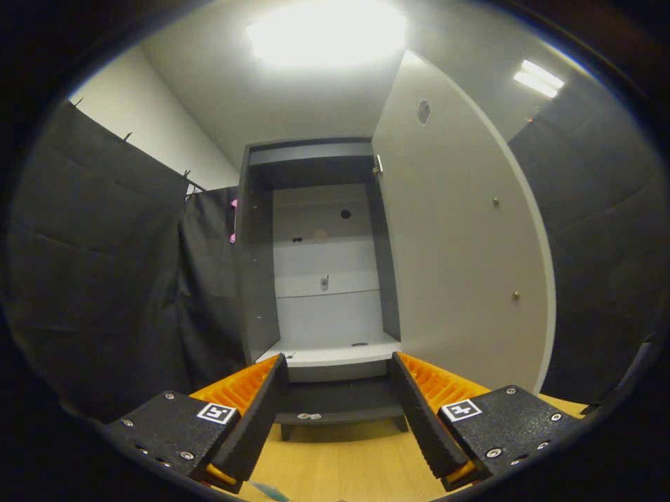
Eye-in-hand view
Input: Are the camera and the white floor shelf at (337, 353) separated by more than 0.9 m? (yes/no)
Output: No
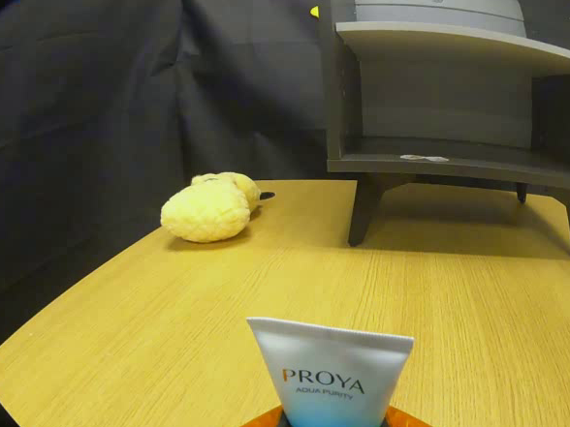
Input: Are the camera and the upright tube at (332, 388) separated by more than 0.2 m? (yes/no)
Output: No
